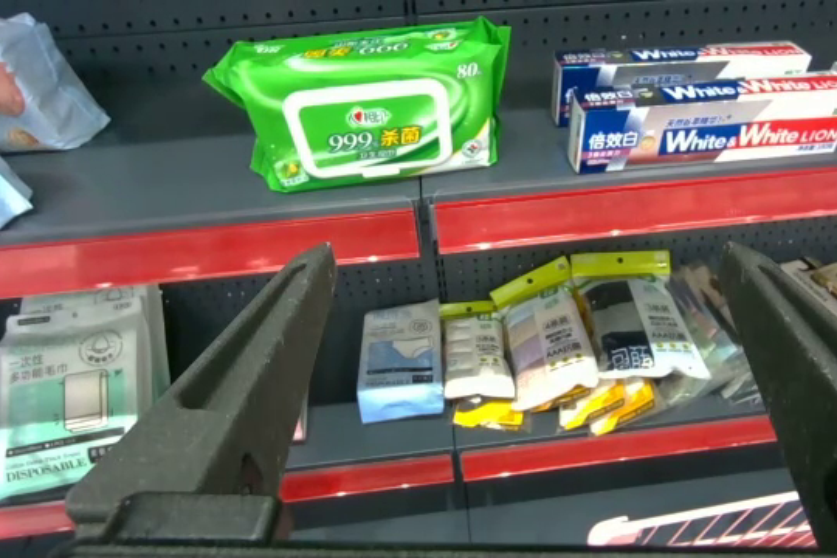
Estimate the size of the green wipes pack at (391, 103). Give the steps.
Actual size ≈ 18.6 cm
Edge pixels: (249, 118), (498, 93)
Apparent size = sqrt((498 - 249)^2 + (118 - 93)^2) = 250 px
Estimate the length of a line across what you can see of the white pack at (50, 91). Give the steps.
Actual size ≈ 10.2 cm
Edge pixels: (50, 34), (50, 148)
Apparent size = 148 - 34 = 114 px
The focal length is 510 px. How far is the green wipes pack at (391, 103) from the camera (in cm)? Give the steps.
Distance from the camera = focal length * actual size / apparent size = 510 * 18.6 / 250 = 37.9 cm
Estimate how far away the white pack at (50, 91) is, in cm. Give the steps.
Distance from the camera = focal length * actual size / apparent size = 510 * 10.2 / 114 = 45.6 cm
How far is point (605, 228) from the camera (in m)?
0.44
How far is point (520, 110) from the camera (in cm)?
53.1
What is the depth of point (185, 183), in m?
0.43
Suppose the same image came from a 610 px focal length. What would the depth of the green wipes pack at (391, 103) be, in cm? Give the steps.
Distance from the camera = focal length * actual size / apparent size = 610 * 18.6 / 250 = 45.4 cm
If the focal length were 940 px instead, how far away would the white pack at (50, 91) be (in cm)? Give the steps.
Distance from the camera = focal length * actual size / apparent size = 940 * 10.2 / 114 = 84.1 cm
